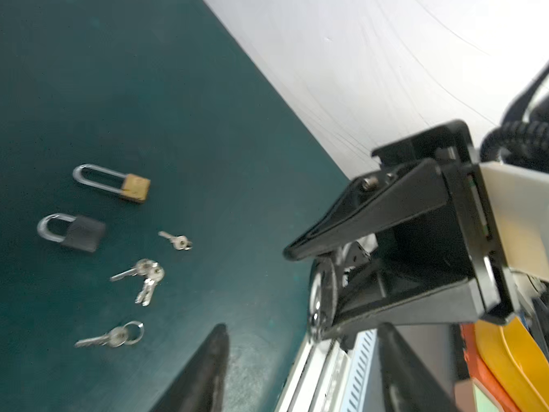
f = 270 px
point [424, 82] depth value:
548 mm.
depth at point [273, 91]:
651 mm.
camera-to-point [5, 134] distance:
309 mm.
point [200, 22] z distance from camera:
595 mm.
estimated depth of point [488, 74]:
487 mm.
